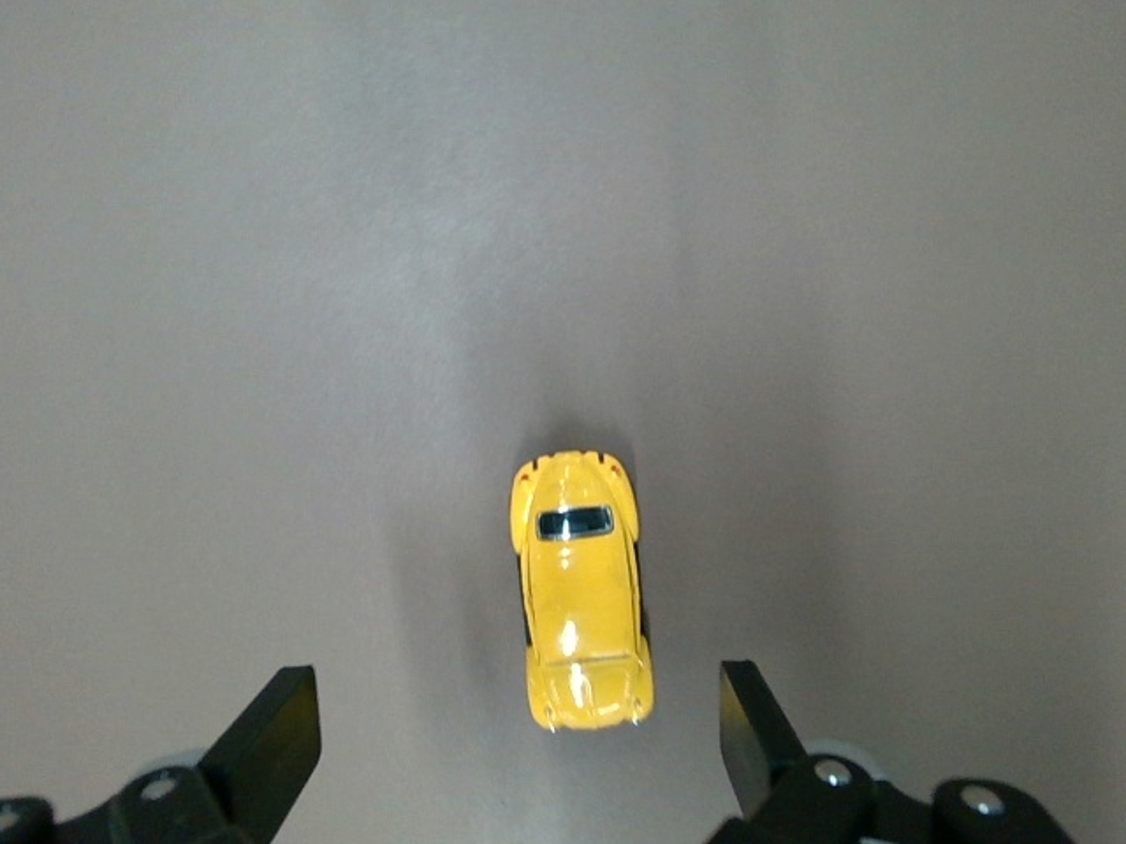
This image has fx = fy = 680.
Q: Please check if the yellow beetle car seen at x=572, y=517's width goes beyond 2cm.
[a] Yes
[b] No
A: [a]
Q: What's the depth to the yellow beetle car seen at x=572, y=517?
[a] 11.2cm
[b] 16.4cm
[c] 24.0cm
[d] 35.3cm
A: [c]
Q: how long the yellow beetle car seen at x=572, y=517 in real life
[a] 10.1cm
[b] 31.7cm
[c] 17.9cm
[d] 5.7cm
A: [a]
